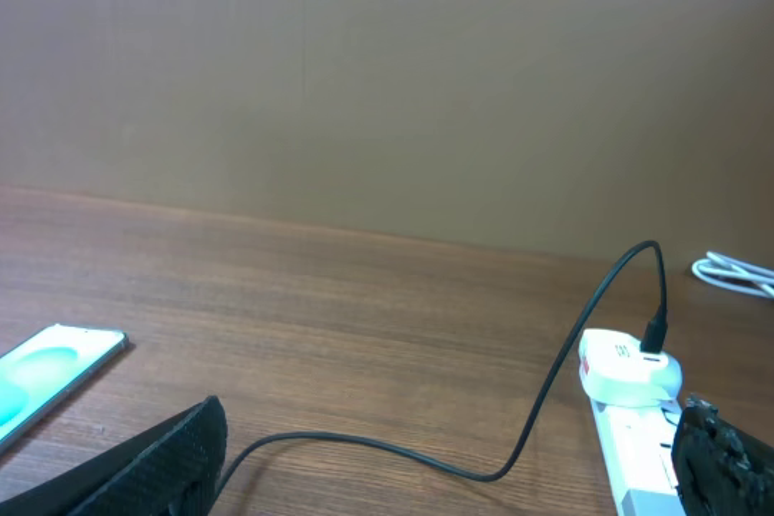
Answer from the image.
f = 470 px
Estimate the straight-line distance from the gripper tips to the white adapter.
27.5 cm
What's the distance to the phone from the camera position?
33.9 cm
The phone sits on which side of the fingers, left or right?
left
